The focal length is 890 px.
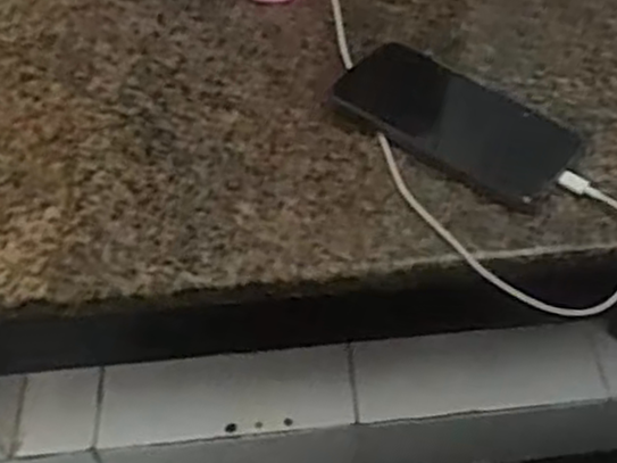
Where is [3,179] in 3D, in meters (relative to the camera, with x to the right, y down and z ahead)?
(-0.199, -0.034, 0.602)

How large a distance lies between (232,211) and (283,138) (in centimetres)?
7.1

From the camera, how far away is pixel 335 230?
55.5 centimetres

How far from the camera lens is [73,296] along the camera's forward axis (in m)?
0.54

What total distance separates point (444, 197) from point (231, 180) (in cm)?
14.0

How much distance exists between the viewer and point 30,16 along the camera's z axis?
2.351ft

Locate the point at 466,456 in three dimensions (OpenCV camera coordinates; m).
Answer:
(0.133, 0.189, 0.742)

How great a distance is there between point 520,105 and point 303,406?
0.948 feet

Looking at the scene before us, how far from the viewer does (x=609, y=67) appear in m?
0.63

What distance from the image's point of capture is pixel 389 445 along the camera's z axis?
2.330ft

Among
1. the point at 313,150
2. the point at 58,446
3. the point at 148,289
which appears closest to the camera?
the point at 148,289

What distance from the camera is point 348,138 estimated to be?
1.983 ft

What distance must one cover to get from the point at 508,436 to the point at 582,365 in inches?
3.26

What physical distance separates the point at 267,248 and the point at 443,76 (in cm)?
19.7

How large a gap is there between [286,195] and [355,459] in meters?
0.26

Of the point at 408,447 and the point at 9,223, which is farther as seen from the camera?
the point at 408,447

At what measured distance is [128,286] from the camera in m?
0.54

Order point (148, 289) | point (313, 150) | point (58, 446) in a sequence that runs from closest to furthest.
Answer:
point (148, 289), point (313, 150), point (58, 446)

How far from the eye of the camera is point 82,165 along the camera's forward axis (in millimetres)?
604

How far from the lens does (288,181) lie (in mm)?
586

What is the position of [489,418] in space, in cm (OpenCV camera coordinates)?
(14.2, 14.7, 69.5)

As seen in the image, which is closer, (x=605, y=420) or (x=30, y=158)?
(x=30, y=158)
